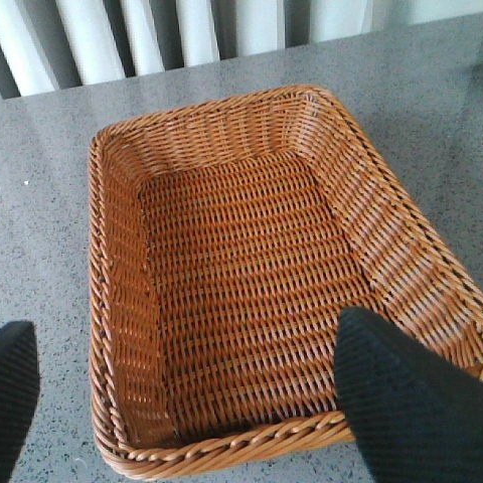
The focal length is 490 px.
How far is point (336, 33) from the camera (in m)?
0.69
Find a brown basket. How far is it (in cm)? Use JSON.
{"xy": [251, 215], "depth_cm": 44.6}
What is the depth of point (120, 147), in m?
0.48
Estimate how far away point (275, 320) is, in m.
0.36
